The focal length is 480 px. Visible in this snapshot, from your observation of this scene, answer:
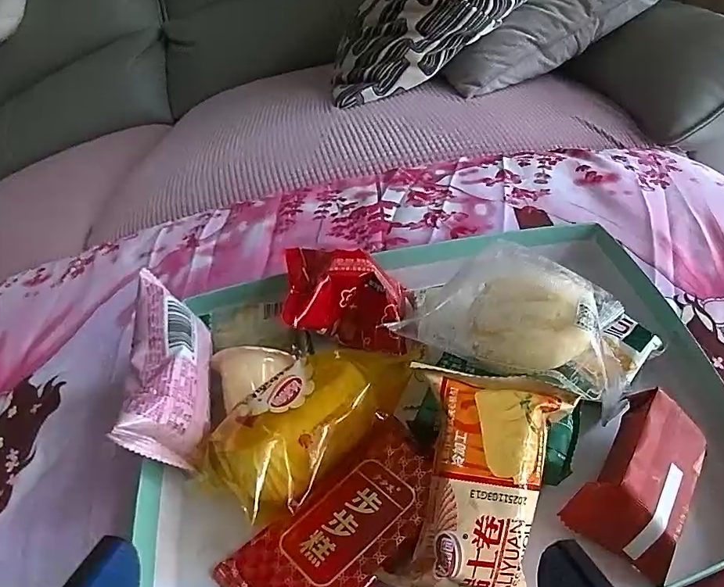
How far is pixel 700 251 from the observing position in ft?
1.052

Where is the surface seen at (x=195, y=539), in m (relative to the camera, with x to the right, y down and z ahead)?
(-0.081, 0.117, 0.200)

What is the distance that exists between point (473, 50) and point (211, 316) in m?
0.490

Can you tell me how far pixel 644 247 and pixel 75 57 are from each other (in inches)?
47.26

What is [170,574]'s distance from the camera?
0.184m

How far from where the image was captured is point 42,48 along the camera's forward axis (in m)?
0.890

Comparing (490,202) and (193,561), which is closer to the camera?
(193,561)

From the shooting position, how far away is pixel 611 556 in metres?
0.161

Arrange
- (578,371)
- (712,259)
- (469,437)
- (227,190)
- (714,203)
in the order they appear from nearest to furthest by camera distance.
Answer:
(469,437) → (578,371) → (712,259) → (714,203) → (227,190)

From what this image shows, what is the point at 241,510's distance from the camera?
210mm

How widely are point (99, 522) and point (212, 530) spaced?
7.4 cm

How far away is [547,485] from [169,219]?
46.6cm

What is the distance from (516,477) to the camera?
15.1cm

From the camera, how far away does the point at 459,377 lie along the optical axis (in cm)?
17.8

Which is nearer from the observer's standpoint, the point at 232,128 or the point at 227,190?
the point at 227,190

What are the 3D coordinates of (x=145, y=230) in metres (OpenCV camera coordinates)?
(-0.231, -0.077, 0.483)

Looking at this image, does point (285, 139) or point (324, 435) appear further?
point (285, 139)

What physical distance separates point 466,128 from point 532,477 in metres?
0.451

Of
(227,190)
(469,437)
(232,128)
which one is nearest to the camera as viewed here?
(469,437)

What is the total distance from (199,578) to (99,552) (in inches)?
5.05

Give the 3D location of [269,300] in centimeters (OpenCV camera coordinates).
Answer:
(-6.0, 0.4, 31.0)

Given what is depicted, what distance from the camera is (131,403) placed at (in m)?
0.197

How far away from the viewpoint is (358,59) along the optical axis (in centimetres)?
59.8
